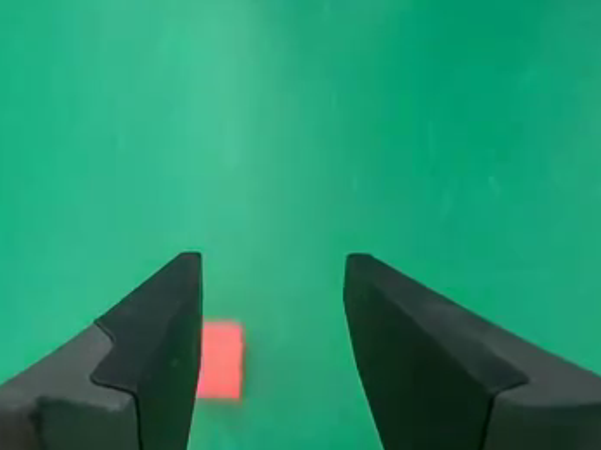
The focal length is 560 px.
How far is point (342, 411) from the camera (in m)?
0.269
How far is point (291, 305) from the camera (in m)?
0.290
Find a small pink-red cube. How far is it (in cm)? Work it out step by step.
Position in the image: (219, 362)
Endpoints: (220, 322), (220, 400)
Size in the image = 400 - 322 = 78 px
Real size ≈ 3.5 cm
Depth = focal length × real size / size in the image = 560 × 3.5 / 78 = 25.1 cm
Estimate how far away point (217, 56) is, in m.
0.353
